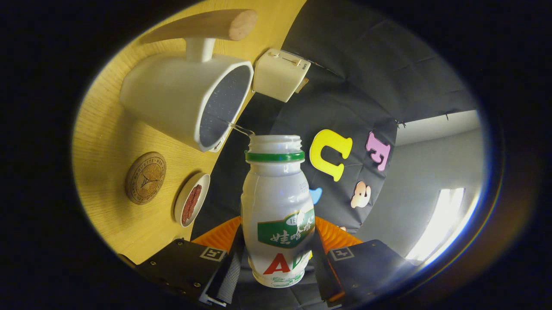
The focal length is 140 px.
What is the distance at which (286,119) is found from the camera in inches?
35.46

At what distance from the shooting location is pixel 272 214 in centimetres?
8.2

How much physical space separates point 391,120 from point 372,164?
772 mm

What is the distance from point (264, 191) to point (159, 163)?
16.0cm

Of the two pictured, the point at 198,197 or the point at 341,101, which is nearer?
the point at 198,197

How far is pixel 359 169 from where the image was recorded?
3.388 ft

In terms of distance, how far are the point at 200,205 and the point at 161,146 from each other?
0.997 feet

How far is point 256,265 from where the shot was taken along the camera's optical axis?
0.089 meters

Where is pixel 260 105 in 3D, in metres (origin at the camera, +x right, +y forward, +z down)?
(-0.125, 0.864, -0.420)

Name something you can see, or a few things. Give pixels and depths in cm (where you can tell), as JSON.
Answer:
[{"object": "small dish", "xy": [192, 205], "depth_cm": 30.4}, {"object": "pale box", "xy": [279, 75], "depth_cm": 38.7}, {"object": "table", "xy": [108, 137]}]

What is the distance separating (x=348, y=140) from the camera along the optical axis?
1.025m

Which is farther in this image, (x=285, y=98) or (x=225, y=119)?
(x=285, y=98)

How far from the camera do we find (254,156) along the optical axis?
0.088m

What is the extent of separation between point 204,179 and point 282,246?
0.334 meters

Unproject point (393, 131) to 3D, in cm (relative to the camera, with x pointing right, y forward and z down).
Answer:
(131.7, 121.9, -38.3)

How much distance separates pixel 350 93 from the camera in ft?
3.497

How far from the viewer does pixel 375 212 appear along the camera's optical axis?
1.032 m

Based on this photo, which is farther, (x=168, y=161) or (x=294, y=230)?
(x=168, y=161)
